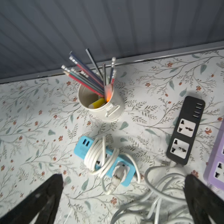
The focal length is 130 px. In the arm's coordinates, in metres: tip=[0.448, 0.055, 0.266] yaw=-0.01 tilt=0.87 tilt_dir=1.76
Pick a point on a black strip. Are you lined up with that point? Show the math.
Black strip: at (185, 131)
Spot straight below the gripper: (146, 170)
Offset right in the picture ≈ 0.097 m
Offset up in the picture ≈ 0.080 m
Picture right, in the arm's axes = (cos(yaw), sin(yaw)) = (cos(-0.01), sin(-0.01)) = (1.000, -0.010)
Picture up, in the arm's axes = (-sin(yaw), cos(yaw)) = (0.010, 1.000)
Move = offset right * picture right + offset up * picture up = 0.097 * (1.000, -0.010) + 0.080 * (0.010, 1.000) = (0.098, 0.079) m
New position = tip + move = (0.448, 0.055) + (0.098, 0.079) = (0.546, 0.134) m
Length of the move = sqrt(0.098^2 + 0.079^2) = 0.126 m
Lined up (within 0.02 m)? 0.126 >= 0.02, so no
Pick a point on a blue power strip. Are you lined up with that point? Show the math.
Blue power strip: at (82, 149)
Spot straight below the gripper: (146, 170)
Offset right in the picture ≈ -0.153 m
Offset up in the picture ≈ 0.043 m
Picture right, in the arm's axes = (cos(yaw), sin(yaw)) = (cos(-0.01), sin(-0.01)) = (1.000, -0.010)
Picture up, in the arm's axes = (-sin(yaw), cos(yaw)) = (0.010, 1.000)
Move = offset right * picture right + offset up * picture up = -0.153 * (1.000, -0.010) + 0.043 * (0.010, 1.000) = (-0.153, 0.045) m
New position = tip + move = (0.448, 0.055) + (-0.153, 0.045) = (0.295, 0.100) m
Length of the move = sqrt((-0.153)^2 + 0.045^2) = 0.159 m
Lined up (within 0.02 m)? 0.159 >= 0.02, so no
